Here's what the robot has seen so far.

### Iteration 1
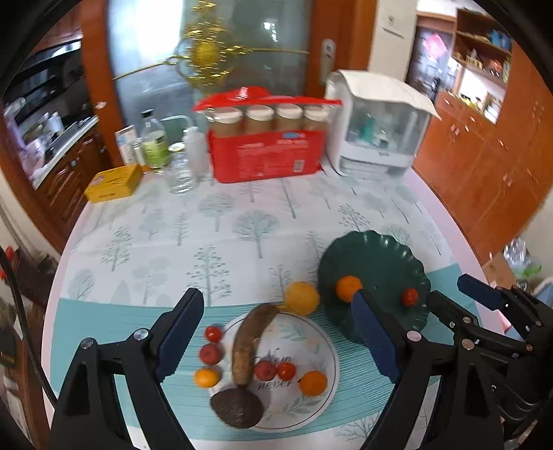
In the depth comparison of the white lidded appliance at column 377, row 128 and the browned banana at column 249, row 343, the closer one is the browned banana.

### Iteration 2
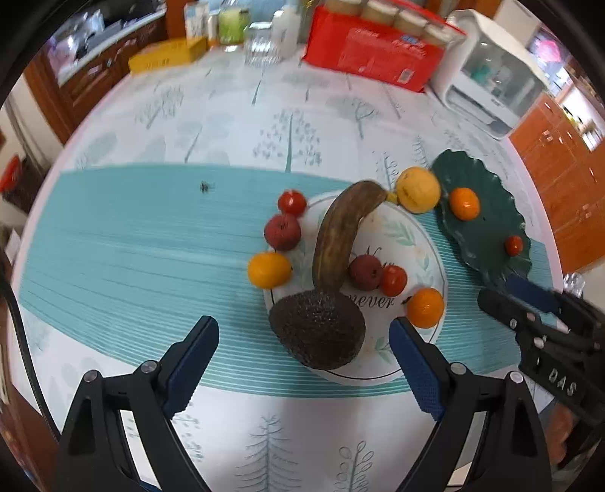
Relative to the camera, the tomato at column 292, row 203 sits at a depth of 8.5 inches.
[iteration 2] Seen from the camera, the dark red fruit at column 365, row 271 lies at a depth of 7.7 inches.

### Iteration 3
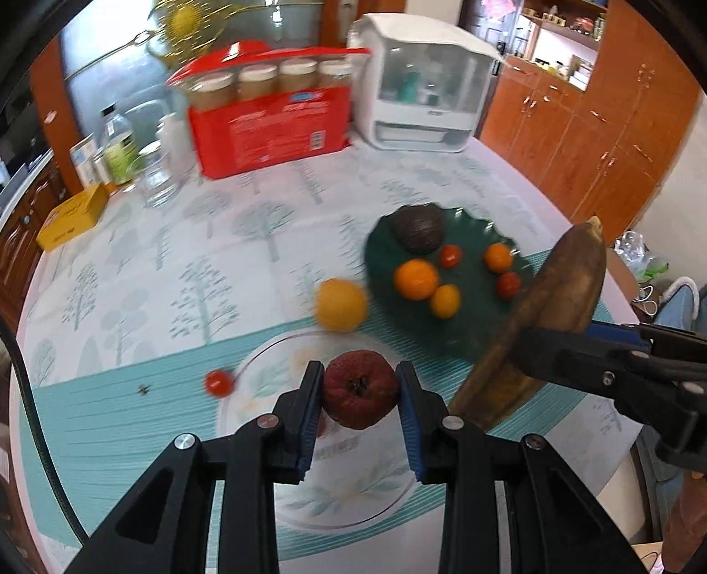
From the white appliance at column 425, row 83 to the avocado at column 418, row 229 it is 13.9 inches.
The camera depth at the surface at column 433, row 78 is 16.5 inches.
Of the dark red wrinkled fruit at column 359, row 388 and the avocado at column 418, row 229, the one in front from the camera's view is the dark red wrinkled fruit.

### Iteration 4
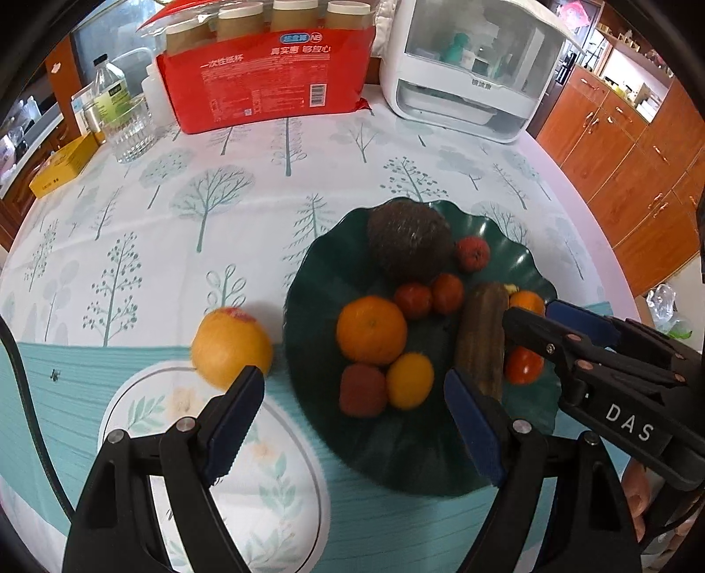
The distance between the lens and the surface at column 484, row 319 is 6.7 inches.
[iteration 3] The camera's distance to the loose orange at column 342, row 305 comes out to 10.1 inches.
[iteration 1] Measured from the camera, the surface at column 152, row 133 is 18.7 inches away.

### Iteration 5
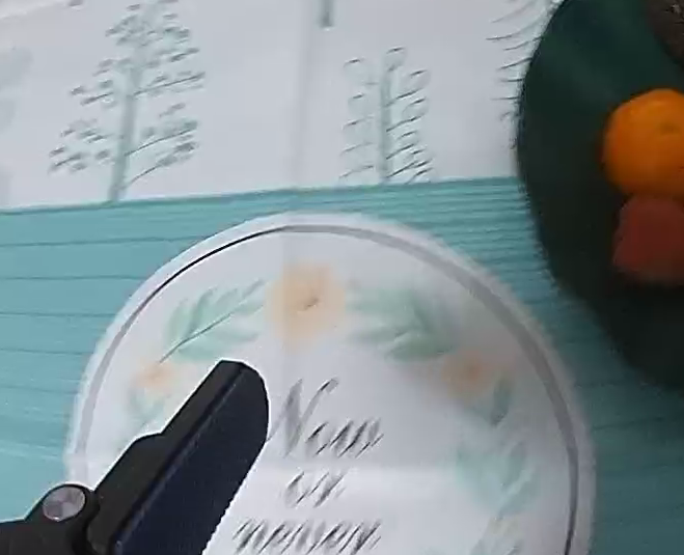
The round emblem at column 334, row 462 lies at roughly 8.9 inches from the camera.
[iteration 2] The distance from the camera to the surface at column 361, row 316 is 6.3 inches.
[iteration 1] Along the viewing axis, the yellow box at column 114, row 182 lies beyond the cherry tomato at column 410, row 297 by 5.9 inches.
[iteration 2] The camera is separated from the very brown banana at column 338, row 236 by 7.8 inches.
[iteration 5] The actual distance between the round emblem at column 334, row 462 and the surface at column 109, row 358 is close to 4.1 inches.
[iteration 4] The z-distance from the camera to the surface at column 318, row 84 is 11.1 inches.
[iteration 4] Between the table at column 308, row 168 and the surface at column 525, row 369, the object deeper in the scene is the table at column 308, row 168.
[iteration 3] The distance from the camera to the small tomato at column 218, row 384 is 8.7 inches.
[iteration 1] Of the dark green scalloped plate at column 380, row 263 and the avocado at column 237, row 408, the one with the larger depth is the dark green scalloped plate.
